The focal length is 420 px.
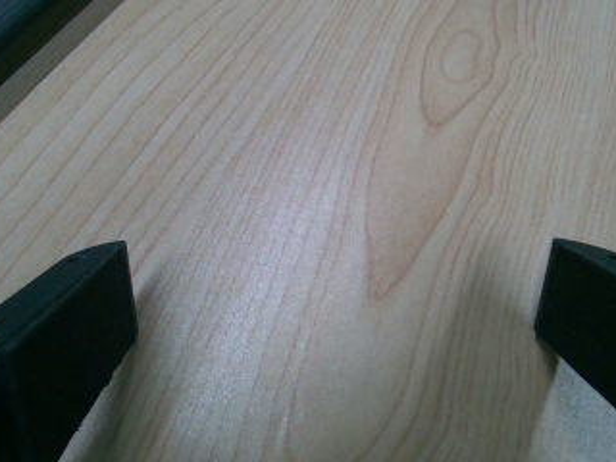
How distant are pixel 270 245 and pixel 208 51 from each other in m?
0.093

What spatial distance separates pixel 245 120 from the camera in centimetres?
15.6

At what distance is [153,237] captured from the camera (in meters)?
0.132

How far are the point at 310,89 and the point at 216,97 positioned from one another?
3.7cm

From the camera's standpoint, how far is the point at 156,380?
10.4 cm

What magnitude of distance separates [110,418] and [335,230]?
0.082 metres

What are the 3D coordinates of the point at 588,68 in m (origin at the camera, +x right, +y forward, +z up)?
(0.116, 0.178, 0.068)

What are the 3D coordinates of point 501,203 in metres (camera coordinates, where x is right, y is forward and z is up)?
(0.066, 0.145, 0.009)

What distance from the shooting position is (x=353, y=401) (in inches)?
4.46

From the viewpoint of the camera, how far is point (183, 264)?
129 mm

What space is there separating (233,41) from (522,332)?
6.03 inches

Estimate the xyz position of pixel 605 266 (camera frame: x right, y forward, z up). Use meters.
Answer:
(0.056, 0.080, -0.007)

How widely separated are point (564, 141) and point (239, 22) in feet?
0.459

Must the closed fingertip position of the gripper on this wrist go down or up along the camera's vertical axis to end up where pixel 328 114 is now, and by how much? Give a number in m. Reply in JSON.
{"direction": "up", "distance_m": 0.052}

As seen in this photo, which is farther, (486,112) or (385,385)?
(486,112)

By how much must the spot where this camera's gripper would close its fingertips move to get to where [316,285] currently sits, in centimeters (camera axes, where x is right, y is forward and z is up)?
(-0.2, 1.4, -0.9)

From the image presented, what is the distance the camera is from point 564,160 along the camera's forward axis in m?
0.154

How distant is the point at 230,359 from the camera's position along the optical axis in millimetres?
116

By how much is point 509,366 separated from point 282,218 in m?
0.080

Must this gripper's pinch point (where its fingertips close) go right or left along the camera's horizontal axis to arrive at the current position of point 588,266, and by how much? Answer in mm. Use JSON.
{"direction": "right", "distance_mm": 50}

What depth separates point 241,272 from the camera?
0.128 m

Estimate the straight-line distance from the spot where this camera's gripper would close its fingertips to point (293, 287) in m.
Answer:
0.019

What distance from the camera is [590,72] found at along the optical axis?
17.7 cm

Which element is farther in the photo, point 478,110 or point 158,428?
point 478,110
